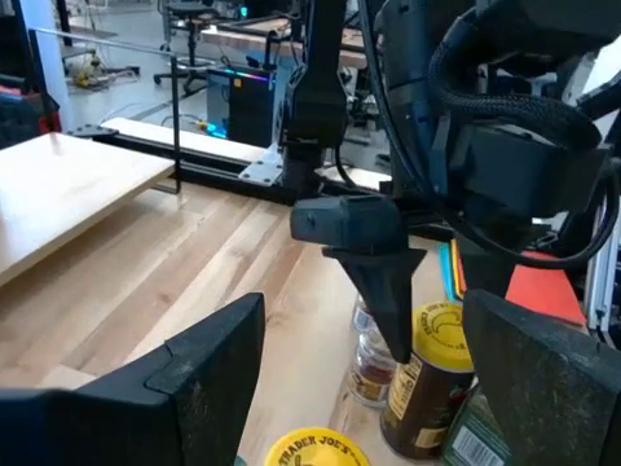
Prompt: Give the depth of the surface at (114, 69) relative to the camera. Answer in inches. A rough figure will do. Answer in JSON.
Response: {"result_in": 142}

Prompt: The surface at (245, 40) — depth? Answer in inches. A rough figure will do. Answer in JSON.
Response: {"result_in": 87}

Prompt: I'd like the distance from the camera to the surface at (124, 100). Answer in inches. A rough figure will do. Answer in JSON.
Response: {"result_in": 130}

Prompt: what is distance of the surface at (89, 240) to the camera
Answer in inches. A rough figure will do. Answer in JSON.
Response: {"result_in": 19}

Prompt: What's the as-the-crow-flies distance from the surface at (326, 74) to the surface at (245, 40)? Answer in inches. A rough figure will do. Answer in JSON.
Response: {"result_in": 76}

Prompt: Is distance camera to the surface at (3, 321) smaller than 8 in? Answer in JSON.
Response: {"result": false}

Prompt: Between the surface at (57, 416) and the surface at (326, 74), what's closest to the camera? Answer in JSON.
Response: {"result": "surface at (57, 416)"}

